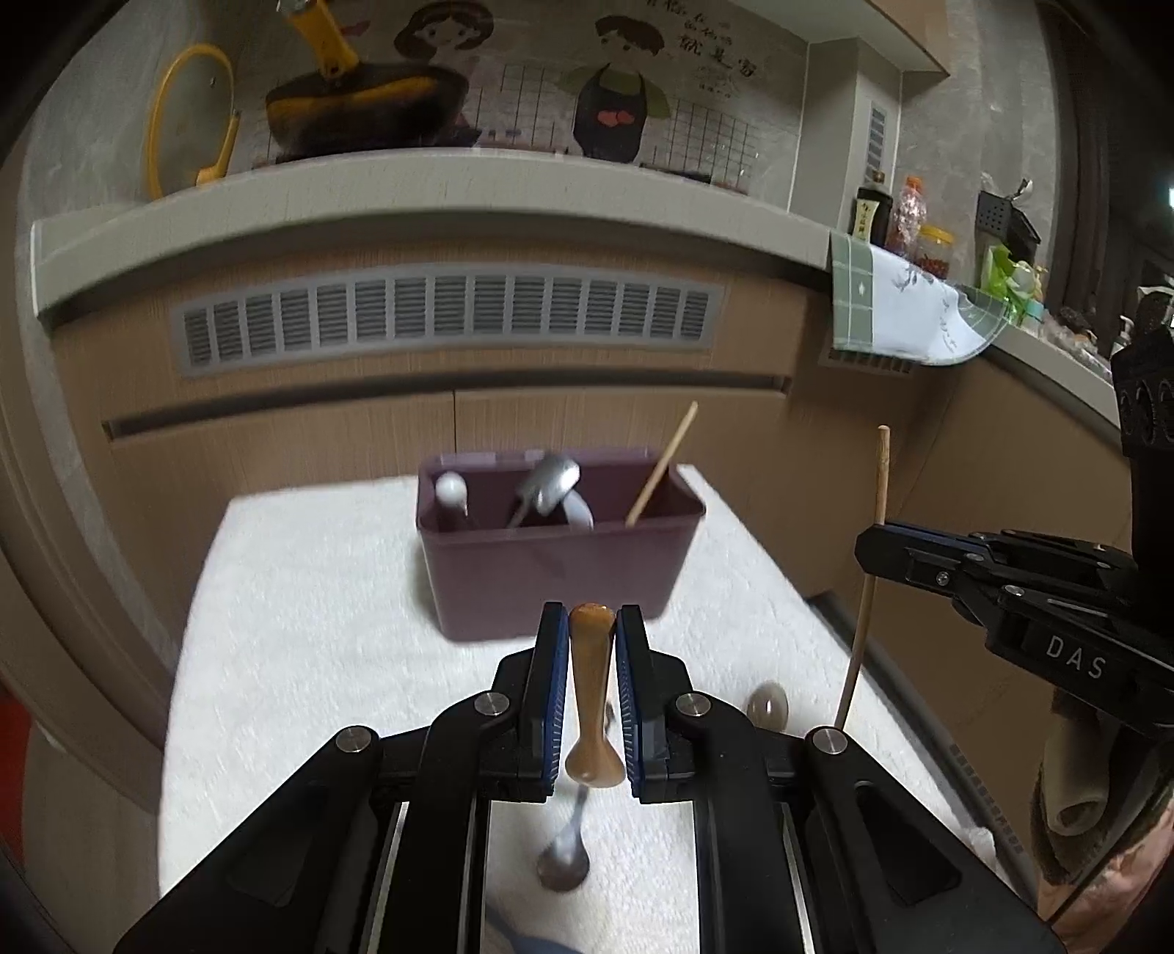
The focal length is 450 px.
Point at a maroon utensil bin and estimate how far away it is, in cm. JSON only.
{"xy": [491, 577], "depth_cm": 27.1}
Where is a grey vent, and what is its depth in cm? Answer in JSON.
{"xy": [405, 306], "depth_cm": 36.0}
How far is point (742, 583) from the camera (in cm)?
39.3
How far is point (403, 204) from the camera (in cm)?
28.8
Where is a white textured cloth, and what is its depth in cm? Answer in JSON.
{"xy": [312, 627], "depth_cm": 28.6}
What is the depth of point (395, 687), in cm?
26.4
